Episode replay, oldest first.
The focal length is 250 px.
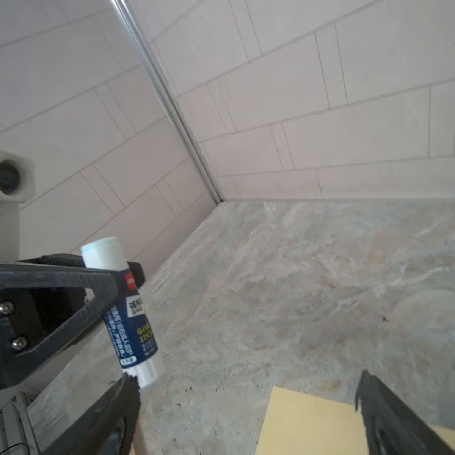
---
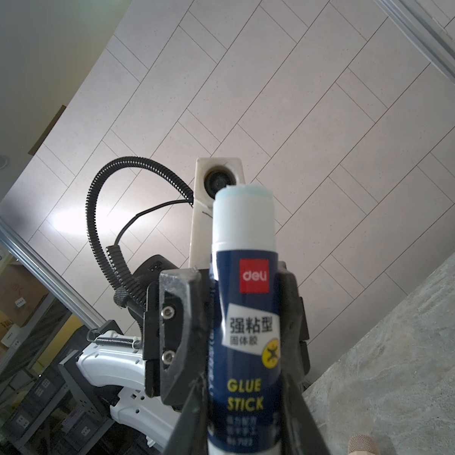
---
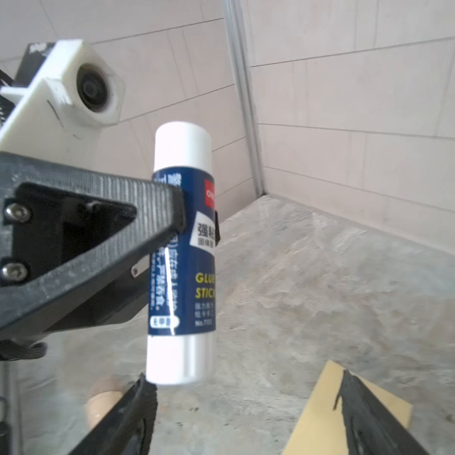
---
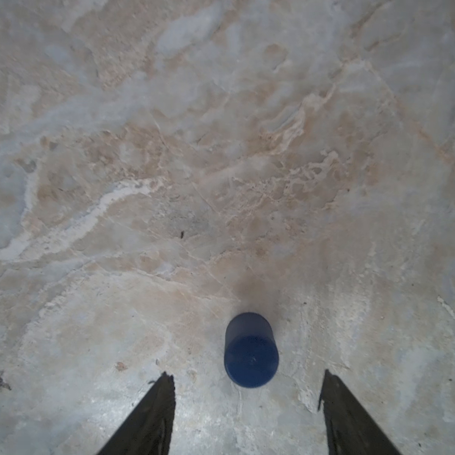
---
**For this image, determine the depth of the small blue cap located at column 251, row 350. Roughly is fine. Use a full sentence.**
From the lens, the small blue cap located at column 251, row 350 is about 4 inches away.

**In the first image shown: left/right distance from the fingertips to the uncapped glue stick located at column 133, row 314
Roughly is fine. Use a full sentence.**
Laterally, the uncapped glue stick located at column 133, row 314 lies away from the gripper tips by 3 inches left.

